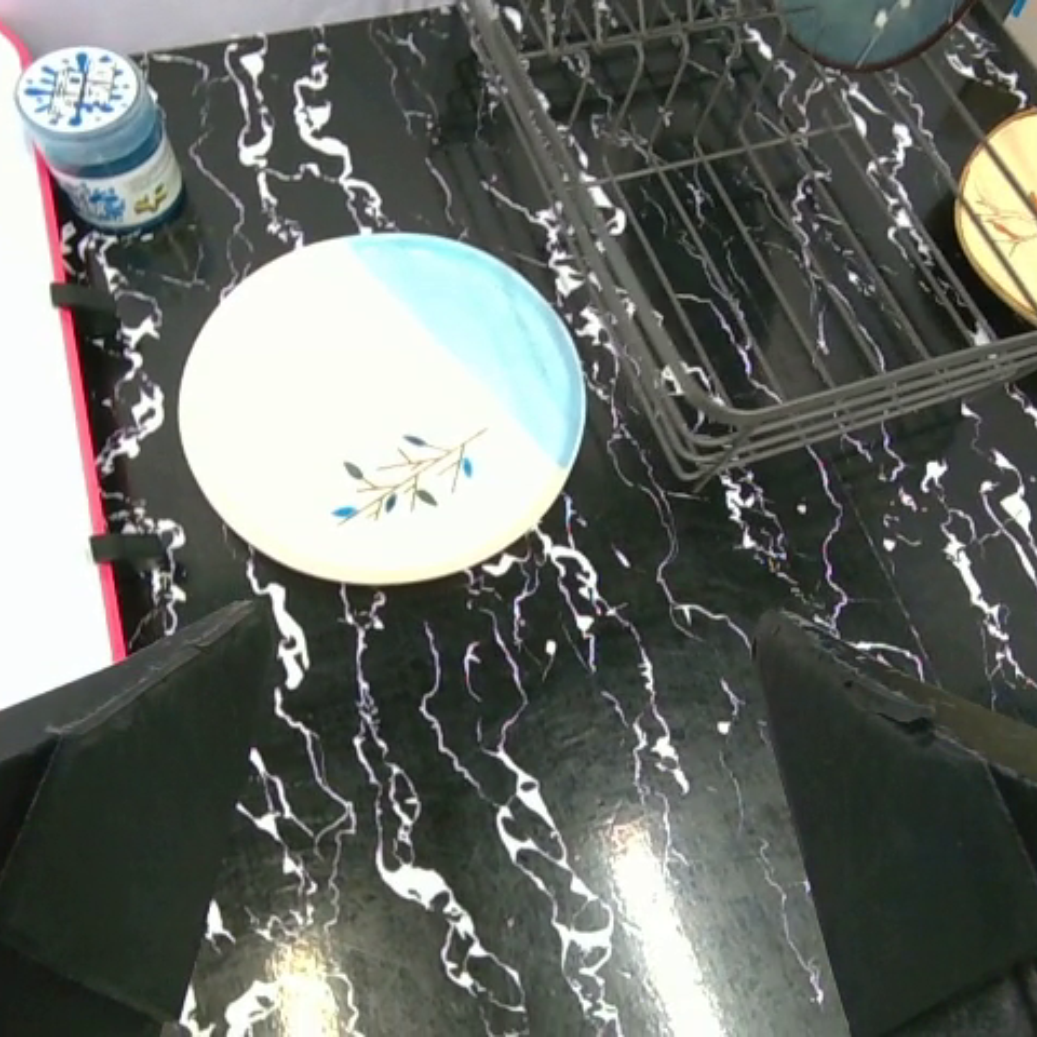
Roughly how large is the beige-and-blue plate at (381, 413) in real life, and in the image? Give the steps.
True size: about 20.9 cm
Opposite edges: (178, 409), (584, 409)
Apparent size = 584 - 178 = 406 px
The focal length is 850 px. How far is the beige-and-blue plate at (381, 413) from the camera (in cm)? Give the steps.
Distance = focal length * true size / apparent size = 850 * 20.9 / 406 = 43.8 cm
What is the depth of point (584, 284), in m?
0.491
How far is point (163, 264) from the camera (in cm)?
47.5
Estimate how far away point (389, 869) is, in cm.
36.6
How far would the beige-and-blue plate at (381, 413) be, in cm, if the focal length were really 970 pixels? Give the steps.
Distance = focal length * true size / apparent size = 970 * 20.9 / 406 = 49.9 cm
